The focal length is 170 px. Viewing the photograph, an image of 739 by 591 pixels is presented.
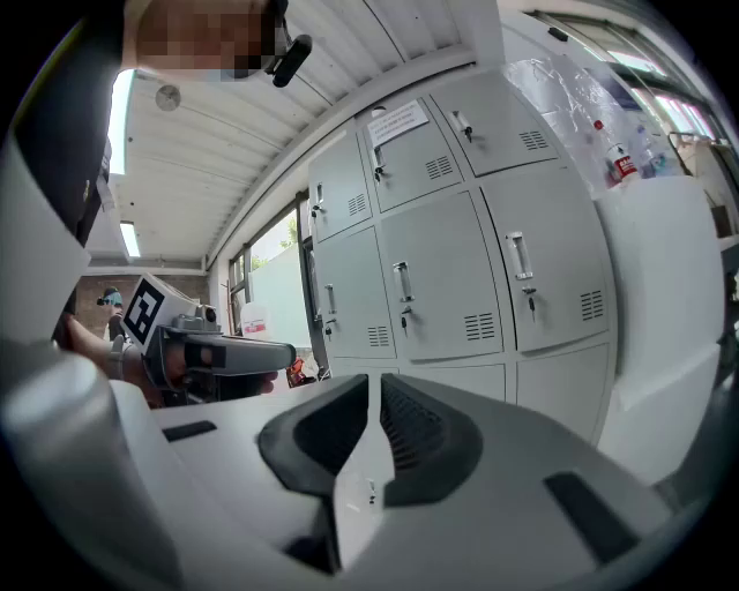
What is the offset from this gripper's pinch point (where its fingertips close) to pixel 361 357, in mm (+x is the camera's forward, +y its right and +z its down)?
(455, -27, 172)

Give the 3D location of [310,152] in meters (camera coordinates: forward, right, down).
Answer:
(1.748, -0.762, -1.685)

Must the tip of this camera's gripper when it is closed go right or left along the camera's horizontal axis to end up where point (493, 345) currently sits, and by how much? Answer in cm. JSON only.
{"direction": "right", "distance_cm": 29.6}

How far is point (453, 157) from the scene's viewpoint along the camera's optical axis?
0.404 metres

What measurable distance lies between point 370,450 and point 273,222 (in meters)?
3.534

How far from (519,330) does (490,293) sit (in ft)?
0.359

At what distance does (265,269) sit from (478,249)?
3.447 metres

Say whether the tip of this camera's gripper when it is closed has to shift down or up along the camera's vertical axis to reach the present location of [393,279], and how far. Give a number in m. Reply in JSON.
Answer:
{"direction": "up", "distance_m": 0.083}

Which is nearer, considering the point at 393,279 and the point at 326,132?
the point at 393,279

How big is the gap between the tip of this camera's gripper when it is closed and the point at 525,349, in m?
0.419

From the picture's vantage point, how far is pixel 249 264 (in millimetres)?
3493

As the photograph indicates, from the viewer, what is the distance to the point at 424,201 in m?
0.453

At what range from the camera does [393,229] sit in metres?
0.501

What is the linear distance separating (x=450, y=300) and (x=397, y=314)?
151 millimetres

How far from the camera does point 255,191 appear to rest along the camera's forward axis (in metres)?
2.233

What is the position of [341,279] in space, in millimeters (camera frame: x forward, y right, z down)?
(615, -111, -37)

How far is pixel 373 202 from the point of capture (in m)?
0.546

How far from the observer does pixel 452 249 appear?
1.355 feet

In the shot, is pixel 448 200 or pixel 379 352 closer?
pixel 448 200

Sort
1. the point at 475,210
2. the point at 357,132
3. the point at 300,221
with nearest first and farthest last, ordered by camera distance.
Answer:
the point at 475,210 → the point at 357,132 → the point at 300,221

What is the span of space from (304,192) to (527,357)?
2.933 meters

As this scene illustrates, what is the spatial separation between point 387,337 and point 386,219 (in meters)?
0.360

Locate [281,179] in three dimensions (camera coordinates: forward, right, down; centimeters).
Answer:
(206.9, -129.2, -157.3)

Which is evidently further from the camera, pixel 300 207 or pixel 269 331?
pixel 300 207

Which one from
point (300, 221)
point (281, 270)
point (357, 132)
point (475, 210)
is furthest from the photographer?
point (281, 270)

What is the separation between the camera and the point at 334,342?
0.629m

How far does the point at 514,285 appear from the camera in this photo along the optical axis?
33.0cm
